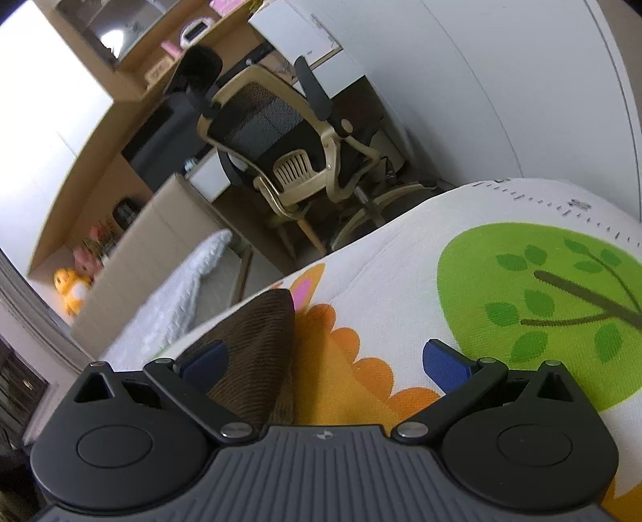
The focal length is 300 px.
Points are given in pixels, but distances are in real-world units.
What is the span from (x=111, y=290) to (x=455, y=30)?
1.89m

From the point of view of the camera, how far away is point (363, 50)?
2.960 feet

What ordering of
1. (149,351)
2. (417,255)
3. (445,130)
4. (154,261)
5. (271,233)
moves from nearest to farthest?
(417,255), (149,351), (445,130), (154,261), (271,233)

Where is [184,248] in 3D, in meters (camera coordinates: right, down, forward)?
(-0.682, -0.110, 1.328)

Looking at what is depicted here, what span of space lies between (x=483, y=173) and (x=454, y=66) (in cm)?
40.9

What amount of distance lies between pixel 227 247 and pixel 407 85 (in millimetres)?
963

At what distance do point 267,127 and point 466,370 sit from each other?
1.30 metres

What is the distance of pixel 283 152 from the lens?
1.17 m

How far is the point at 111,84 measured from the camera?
1050mm

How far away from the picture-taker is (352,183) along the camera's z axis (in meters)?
1.03

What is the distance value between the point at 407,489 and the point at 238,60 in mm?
1990

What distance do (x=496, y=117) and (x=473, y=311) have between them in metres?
0.64

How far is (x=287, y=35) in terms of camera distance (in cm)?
108.2

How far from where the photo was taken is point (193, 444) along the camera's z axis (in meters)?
0.05

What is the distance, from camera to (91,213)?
66.56 inches

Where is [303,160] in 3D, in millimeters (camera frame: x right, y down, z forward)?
(-77, -402, 1024)

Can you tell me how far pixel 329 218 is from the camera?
1.73m

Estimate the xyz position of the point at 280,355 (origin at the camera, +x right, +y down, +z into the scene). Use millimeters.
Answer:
(-28, 53, 181)

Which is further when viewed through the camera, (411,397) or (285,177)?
(285,177)

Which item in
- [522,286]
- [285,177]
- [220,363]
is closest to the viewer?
[220,363]

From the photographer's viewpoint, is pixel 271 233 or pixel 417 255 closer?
pixel 417 255

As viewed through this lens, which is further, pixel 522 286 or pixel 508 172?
pixel 508 172

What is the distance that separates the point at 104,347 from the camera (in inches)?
62.11
